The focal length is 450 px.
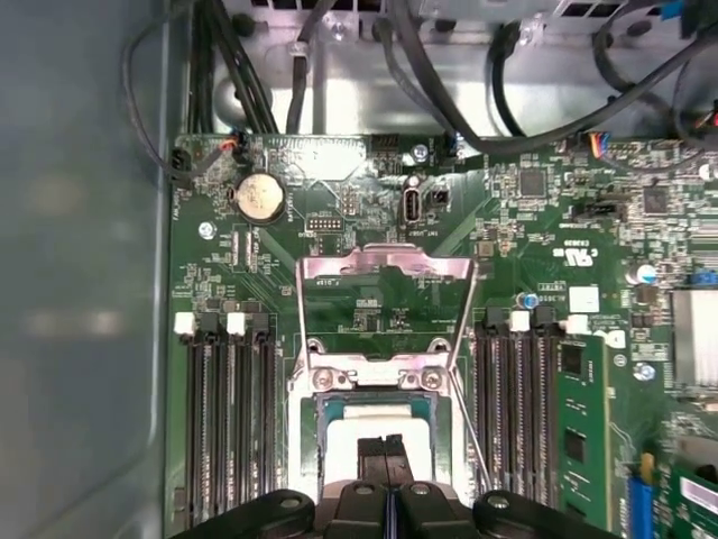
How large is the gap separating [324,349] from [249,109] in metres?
0.12

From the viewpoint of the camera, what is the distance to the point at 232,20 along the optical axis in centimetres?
21.4

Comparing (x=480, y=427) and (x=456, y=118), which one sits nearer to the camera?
(x=456, y=118)

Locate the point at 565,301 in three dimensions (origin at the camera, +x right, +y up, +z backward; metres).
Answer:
(0.094, -0.012, -0.200)

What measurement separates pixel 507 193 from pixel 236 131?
0.12 meters

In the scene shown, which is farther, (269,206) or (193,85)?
(193,85)

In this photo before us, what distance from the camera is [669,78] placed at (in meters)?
0.21

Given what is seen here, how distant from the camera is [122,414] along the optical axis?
159 mm

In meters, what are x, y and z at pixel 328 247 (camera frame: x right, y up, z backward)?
(-0.013, 0.012, -0.198)

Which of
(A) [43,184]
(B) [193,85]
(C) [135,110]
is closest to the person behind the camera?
(A) [43,184]

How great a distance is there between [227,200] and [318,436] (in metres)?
0.11

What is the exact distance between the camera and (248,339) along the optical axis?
0.19m

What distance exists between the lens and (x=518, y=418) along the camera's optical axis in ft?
0.63

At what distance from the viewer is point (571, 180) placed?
20.4 cm

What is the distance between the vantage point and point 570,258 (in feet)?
0.66

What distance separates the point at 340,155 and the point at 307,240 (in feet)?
0.14

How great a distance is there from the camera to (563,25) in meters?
0.22

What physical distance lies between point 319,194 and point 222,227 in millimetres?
45

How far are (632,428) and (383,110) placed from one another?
0.19 metres

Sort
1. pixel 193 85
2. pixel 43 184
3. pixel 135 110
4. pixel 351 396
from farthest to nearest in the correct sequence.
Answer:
pixel 193 85 > pixel 351 396 > pixel 135 110 > pixel 43 184

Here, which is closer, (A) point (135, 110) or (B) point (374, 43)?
(A) point (135, 110)

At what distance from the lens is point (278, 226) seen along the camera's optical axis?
0.648 feet

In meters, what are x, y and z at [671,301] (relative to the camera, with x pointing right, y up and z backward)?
(0.144, -0.012, -0.201)
